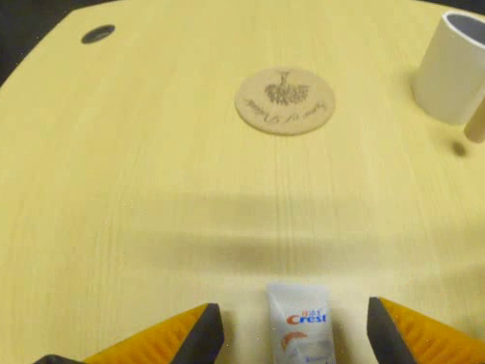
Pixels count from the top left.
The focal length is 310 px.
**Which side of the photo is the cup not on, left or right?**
Left.

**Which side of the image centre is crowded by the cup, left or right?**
Right.

